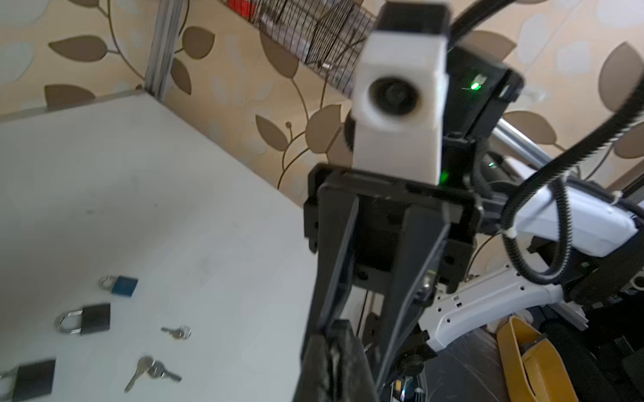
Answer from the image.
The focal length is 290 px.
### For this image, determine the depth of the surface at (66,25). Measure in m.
0.537

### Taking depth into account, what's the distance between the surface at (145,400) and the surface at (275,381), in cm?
16.5

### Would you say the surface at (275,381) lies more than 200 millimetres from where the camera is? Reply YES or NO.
YES

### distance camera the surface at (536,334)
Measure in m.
0.749

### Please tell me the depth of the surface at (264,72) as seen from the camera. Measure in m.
0.697

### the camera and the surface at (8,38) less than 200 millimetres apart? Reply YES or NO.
NO

